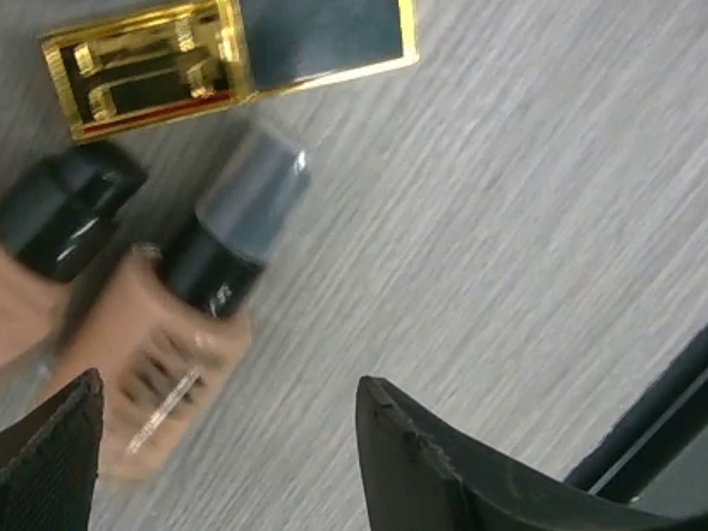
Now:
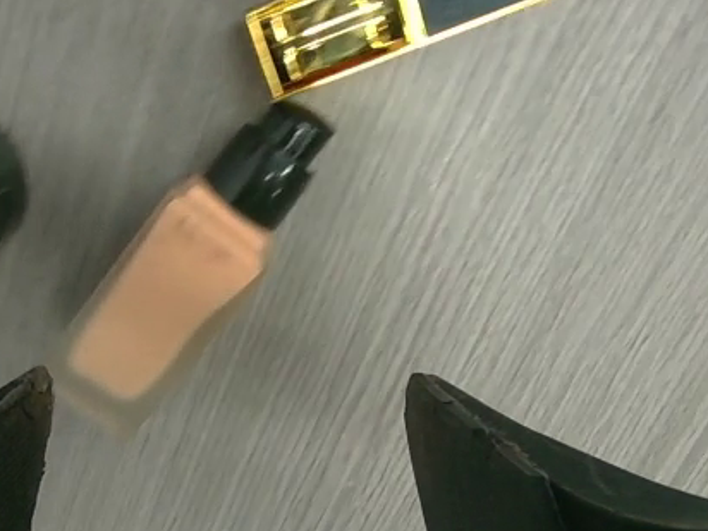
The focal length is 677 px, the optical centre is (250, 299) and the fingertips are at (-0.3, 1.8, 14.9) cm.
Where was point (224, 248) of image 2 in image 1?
[6, 307]
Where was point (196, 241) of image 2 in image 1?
out of view
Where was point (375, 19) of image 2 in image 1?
[198, 65]
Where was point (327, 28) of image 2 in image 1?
[142, 66]
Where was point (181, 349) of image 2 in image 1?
out of view
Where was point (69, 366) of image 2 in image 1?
out of view
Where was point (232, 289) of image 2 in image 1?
[18, 348]
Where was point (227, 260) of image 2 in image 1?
[11, 319]
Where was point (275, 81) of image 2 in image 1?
[76, 122]
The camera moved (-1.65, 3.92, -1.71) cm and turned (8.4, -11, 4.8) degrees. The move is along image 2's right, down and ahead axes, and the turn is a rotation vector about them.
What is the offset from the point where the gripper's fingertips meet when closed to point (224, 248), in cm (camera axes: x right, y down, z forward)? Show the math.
Same point in image 1: (6, 307)
Lens distortion: small
Without the rotation = (6, 307) rotated by (-8.4, 11, -4.8) degrees = (148, 419)
Disparity in y = 419 - 248 = 171 px
Pixels from centre = 419 - 299 = 120 px
Depth = (focal length · move down - pixels from centre · move ahead) / disparity = (677 · 3.92 - 120 · (-1.71)) / 171 = (2653.84 - (-205.2)) / 171 = 2859.04 / 171 = 16.7 cm
Right of the camera = (x - centre x) · depth / focal length = (224 - 250) · 16.7 / 677 = -0.6 cm
Down from the camera = (y - centre y) · depth / focal length = (248 - 299) · 16.7 / 677 = -1.3 cm
From the fingertips = (right, down, depth) - fingertips = (-0.6, -1.3, 16.7) - (-0.3, 1.8, 14.9) = (-0.3, -3.1, 1.8) cm
Would the fingertips close on that exact spot? no
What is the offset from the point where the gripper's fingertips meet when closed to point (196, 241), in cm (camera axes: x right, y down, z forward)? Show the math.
Same point in image 1: out of view, so can't triangulate
Estimated depth ≈ 16.7 cm
Right of the camera = (x - centre x) · depth / focal length = (196 - 250) · 16.7 / 677 = -1.3 cm
Down from the camera = (y - centre y) · depth / focal length = (241 - 299) · 16.7 / 677 = -1.4 cm
From the fingertips = (right, down, depth) - fingertips = (-1.3, -1.4, 16.7) - (-0.3, 1.8, 14.9) = (-1.0, -3.2, 1.8) cm
Would the fingertips close on that exact spot? no
